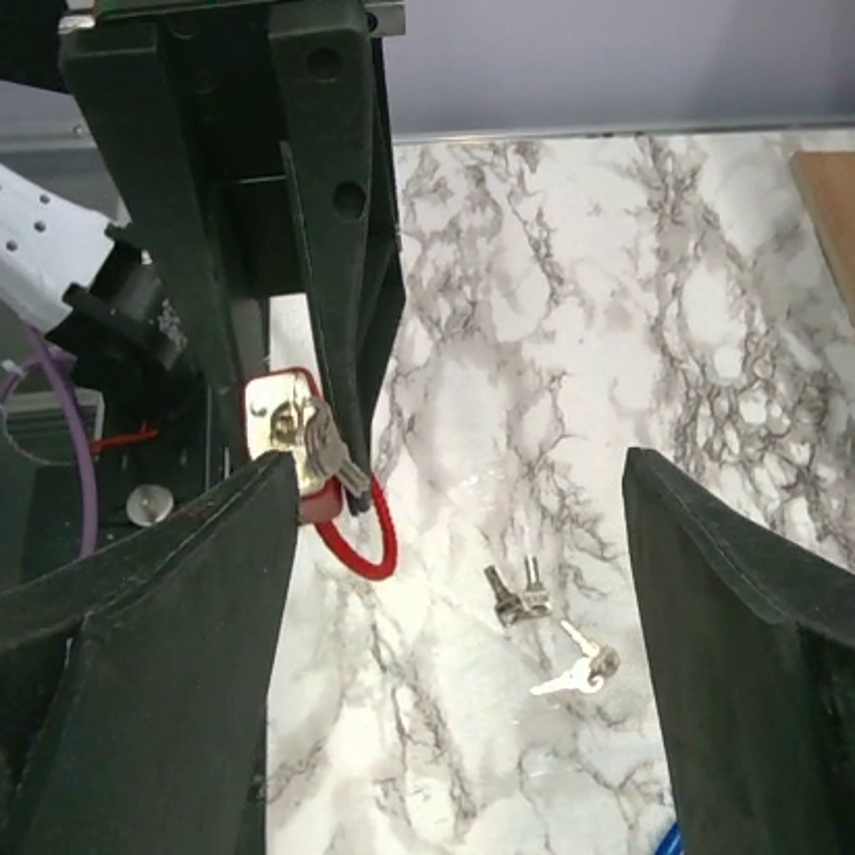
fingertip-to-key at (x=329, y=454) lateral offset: Left 3 centimeters
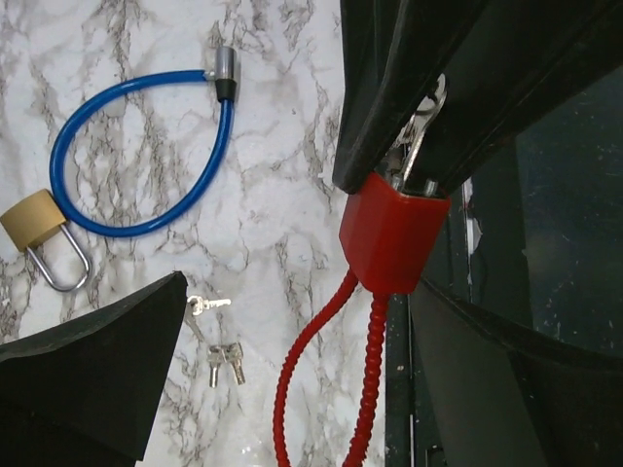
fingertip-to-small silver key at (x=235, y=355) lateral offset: Left 7 centimeters
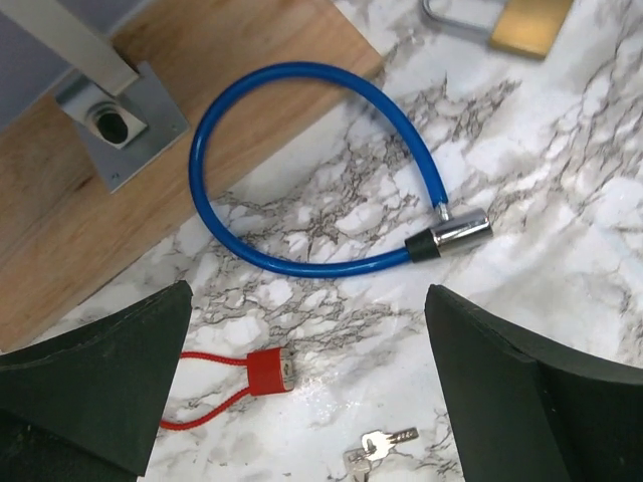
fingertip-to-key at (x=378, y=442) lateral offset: Right 5 centimeters
